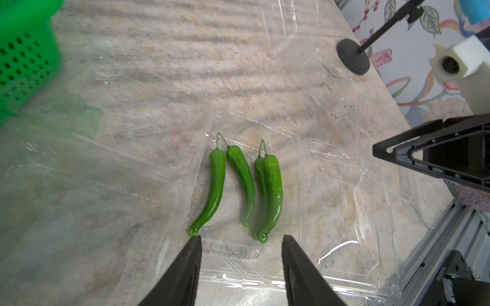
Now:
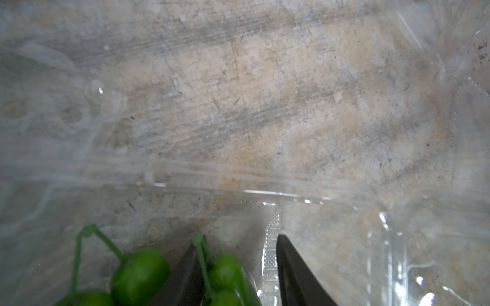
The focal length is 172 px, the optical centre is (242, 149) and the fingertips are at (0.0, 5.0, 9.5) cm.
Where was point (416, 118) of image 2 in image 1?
[323, 131]
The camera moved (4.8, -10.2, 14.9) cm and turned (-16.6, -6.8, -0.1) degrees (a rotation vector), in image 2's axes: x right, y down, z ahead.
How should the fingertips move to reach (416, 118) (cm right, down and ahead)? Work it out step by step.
In image 1: (323, 131)
Lens distortion: small
With the camera's turn undone = (323, 131) rotated by (16.6, 6.8, 0.1) degrees = (358, 74)
Shift in x = 358 - 416 = -58 px
Pixels from centre = 358 - 242 = 116 px
Depth = (focal length * move right - pixels from centre * move ahead) / shift = (172 * 4.8 - 116 * 14.9) / (-58) = (825.6 - 1728.4) / (-58) = -902.8 / (-58) = 15.6 cm
Right of the camera: about 15.8 cm
Down from the camera: about -2.6 cm
From the fingertips = (right, down, depth) - fingertips = (15.8, -2.6, 15.6) - (0.0, 5.0, 9.5) = (15.8, -7.6, 6.1) cm
Would closing now pinch that exact spot? no
